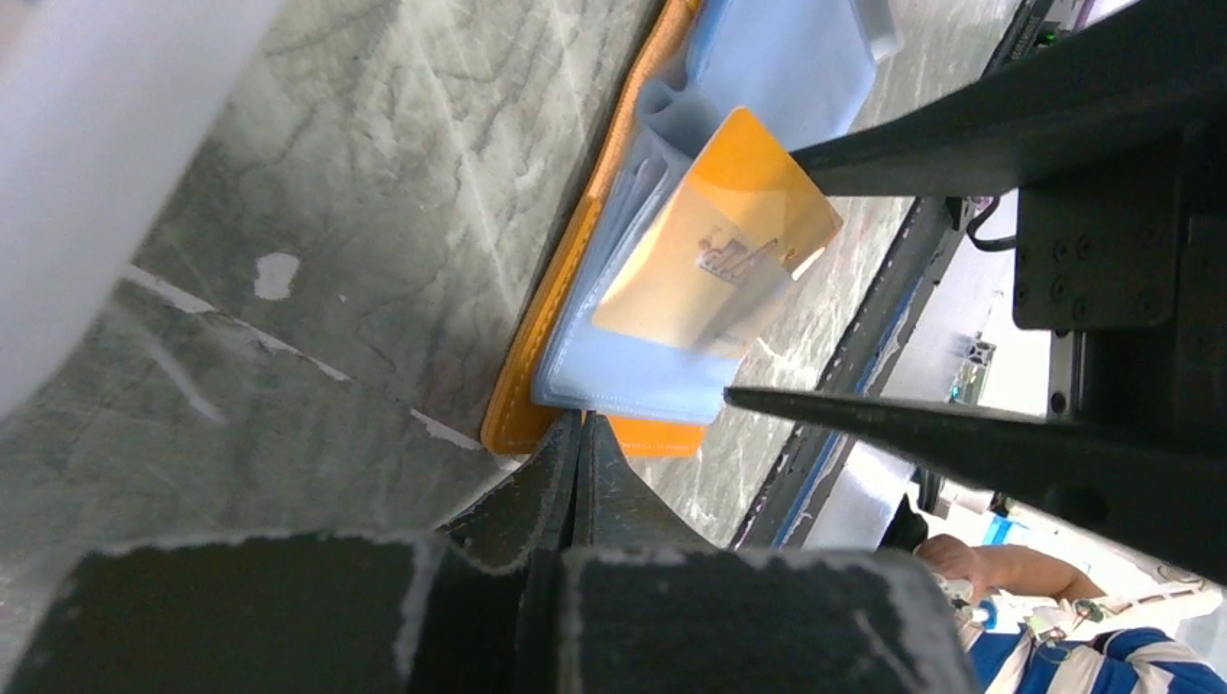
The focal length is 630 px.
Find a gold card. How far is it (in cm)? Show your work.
Position in the image: (743, 230)
Opposite edges: (659, 342), (793, 160)
Size in pixels = √((793 - 659)² + (342 - 160)²) = 226 px
Physical size ≈ 5.4 cm
Distance from the camera = focal length · physical size / size in pixels = 630 · 5.4 / 226 = 15.1 cm
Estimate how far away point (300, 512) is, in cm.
10.6
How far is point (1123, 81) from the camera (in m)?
0.108
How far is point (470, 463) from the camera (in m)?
0.136
